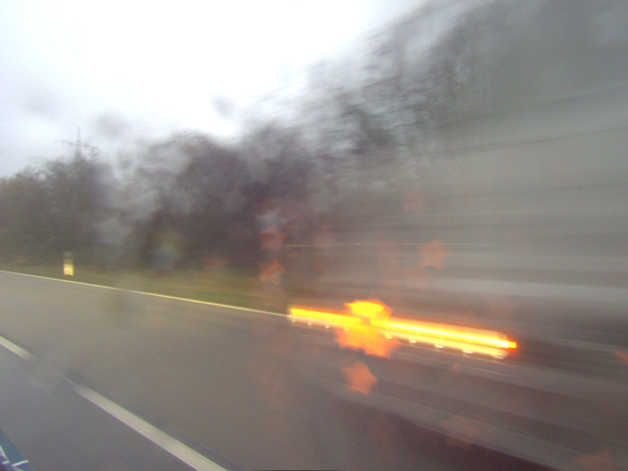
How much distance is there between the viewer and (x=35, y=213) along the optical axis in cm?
3125

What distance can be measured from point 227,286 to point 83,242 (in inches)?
693

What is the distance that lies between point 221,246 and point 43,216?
75.1ft

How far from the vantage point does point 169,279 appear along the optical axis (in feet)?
48.0

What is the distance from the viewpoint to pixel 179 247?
19000mm

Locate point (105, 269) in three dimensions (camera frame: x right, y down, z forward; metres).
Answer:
(-10.55, 1.65, 19.37)

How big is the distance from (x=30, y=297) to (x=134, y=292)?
2.80 metres

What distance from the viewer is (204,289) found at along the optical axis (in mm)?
12183

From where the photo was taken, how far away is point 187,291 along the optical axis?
11437mm

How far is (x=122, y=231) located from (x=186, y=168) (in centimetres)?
663

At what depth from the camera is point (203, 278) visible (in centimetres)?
1413

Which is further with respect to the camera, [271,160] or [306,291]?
[271,160]

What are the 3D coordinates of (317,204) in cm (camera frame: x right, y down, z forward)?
(12, -126, 1651)

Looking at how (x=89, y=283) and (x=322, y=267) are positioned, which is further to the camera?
(x=89, y=283)

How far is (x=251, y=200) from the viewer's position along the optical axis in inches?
676

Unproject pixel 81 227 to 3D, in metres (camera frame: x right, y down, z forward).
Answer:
(-14.85, -0.47, 24.39)

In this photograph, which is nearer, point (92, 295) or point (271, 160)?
point (92, 295)

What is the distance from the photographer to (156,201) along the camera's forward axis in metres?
21.7

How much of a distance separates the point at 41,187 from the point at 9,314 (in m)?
32.9

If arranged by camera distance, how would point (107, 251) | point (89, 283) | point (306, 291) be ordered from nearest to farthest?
point (306, 291) < point (89, 283) < point (107, 251)

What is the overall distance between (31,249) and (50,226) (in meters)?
2.28

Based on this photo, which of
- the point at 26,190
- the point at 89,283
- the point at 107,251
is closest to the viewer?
the point at 89,283

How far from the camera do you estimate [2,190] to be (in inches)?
1585
